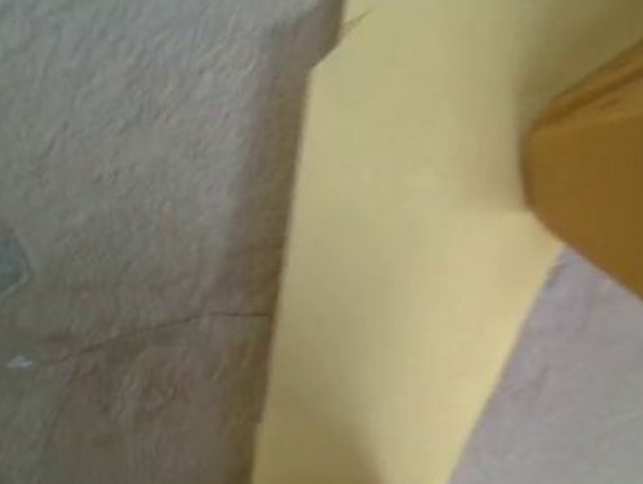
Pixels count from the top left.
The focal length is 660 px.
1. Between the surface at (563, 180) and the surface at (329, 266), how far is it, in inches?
1.4in
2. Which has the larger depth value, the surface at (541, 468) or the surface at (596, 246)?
the surface at (541, 468)
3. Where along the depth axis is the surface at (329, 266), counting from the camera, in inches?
3.4in
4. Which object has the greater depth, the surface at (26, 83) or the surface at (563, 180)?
the surface at (563, 180)
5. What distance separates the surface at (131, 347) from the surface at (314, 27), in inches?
1.7in
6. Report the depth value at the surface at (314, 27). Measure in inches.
3.2in
